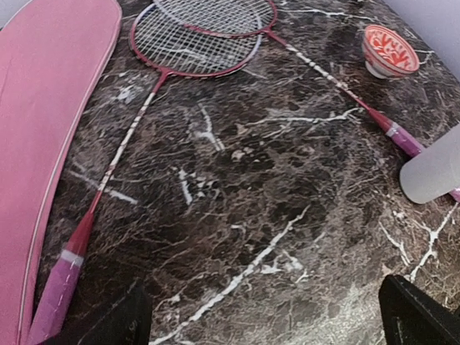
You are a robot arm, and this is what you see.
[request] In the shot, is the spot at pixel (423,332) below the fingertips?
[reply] yes
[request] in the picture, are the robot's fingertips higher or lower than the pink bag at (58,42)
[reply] lower
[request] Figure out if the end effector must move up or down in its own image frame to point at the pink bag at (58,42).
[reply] up
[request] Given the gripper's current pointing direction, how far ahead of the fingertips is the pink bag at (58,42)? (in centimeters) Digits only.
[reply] 29.2
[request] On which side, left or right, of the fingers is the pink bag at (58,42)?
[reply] left
